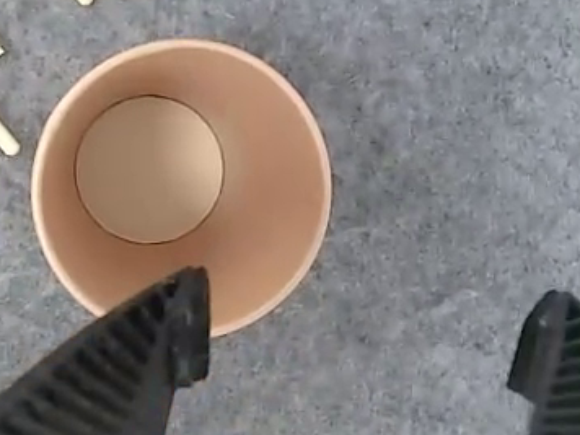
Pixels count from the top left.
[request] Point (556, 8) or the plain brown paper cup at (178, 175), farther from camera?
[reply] Point (556, 8)
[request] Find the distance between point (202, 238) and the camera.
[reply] About 25.6cm
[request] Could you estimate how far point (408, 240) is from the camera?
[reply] About 31.3cm
